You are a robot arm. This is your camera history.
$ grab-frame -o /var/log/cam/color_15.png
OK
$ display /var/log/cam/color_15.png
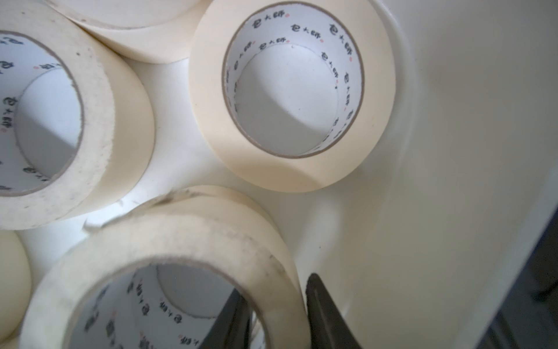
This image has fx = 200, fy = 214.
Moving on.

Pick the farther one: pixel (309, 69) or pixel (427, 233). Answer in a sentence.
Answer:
Out of pixel (309, 69) and pixel (427, 233), the one further from the camera is pixel (309, 69).
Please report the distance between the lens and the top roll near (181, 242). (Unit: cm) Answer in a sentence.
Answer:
The estimated depth of the top roll near (181, 242) from the camera is 7.0 centimetres.
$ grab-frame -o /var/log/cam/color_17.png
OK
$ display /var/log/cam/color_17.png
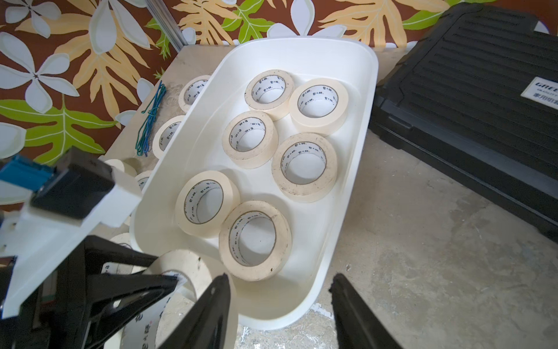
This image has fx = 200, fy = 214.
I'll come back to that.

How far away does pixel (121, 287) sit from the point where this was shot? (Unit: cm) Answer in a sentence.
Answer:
In camera coordinates, pixel (121, 287) has a depth of 15.6 centimetres.
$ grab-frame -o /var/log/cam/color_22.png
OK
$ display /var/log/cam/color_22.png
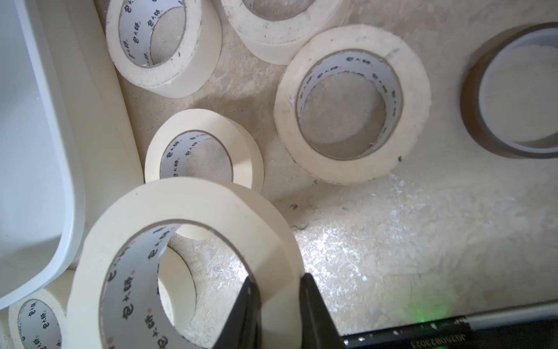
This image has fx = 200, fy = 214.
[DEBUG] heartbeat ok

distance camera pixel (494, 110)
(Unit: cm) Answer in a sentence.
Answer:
The depth of pixel (494, 110) is 16.2 centimetres.
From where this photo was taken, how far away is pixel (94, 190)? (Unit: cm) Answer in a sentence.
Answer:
The distance between the camera and pixel (94, 190) comes out to 16.8 centimetres.
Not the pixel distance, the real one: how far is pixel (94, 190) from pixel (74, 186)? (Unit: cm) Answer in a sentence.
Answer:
The vector from pixel (94, 190) to pixel (74, 186) has a length of 1.9 centimetres.
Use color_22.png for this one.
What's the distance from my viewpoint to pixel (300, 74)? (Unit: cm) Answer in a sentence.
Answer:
Pixel (300, 74) has a depth from the camera of 16.3 centimetres.
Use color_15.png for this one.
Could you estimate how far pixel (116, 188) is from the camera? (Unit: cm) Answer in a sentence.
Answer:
The range from the camera to pixel (116, 188) is 12.4 centimetres.
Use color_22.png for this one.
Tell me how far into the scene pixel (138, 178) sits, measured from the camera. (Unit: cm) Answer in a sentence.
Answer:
From where the picture was taken, pixel (138, 178) is about 22.4 centimetres away.
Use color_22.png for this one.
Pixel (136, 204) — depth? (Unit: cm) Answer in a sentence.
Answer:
Relative to the camera, pixel (136, 204) sits at a depth of 9.5 centimetres.
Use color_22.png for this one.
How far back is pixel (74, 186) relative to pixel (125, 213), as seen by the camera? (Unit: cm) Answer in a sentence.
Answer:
Taking pixel (125, 213) as the reference, pixel (74, 186) is farther away by 5.4 centimetres.
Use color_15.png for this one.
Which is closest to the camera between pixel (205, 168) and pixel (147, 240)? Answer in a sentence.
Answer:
Of pixel (205, 168) and pixel (147, 240), nearest the camera position is pixel (147, 240).
